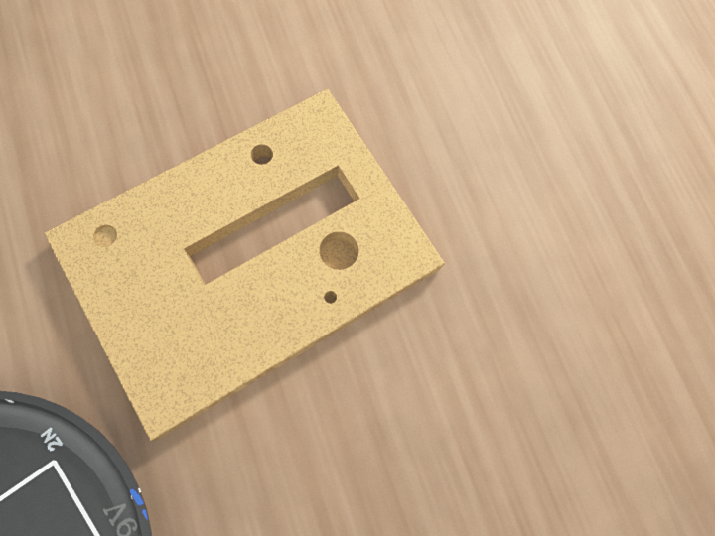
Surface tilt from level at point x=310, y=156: 0 deg
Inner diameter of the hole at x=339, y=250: 20 mm
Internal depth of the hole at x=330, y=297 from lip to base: 9 mm
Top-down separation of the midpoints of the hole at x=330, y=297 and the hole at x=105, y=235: 113 mm
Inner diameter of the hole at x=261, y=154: 11 mm
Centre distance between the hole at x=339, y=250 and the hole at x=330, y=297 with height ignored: 24 mm
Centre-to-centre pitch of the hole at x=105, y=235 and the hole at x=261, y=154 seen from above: 86 mm
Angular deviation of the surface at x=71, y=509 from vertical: 90 deg
